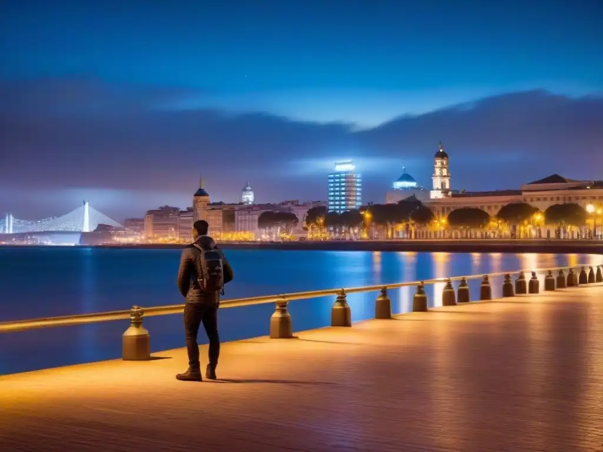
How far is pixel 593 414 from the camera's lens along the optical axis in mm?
10891

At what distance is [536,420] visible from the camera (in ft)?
34.6

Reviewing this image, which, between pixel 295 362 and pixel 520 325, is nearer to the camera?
pixel 295 362

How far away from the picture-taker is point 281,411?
1107cm

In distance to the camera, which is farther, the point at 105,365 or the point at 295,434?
the point at 105,365

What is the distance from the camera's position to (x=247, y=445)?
9070mm

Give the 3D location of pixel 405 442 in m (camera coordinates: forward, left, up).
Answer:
(9.29, -1.13, -2.36)

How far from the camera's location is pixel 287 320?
20922 millimetres

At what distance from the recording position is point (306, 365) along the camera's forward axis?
51.6 feet

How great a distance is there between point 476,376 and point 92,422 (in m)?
6.85

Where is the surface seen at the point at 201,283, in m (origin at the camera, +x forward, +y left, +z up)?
(12.99, 1.52, -0.88)

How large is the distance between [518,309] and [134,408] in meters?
21.6

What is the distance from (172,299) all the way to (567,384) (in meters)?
66.6

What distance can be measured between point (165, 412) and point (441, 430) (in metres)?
3.53

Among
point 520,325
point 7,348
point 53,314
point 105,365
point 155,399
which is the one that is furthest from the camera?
point 53,314

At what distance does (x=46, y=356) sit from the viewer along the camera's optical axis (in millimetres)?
39906

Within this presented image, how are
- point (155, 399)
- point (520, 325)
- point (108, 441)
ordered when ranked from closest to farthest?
point (108, 441) < point (155, 399) < point (520, 325)

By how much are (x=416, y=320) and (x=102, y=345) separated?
22063 millimetres

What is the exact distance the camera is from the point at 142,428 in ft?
32.7

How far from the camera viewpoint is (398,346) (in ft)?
61.9

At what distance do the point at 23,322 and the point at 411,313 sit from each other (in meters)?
16.2

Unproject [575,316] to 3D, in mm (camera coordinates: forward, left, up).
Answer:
(26812, -8603, -2861)
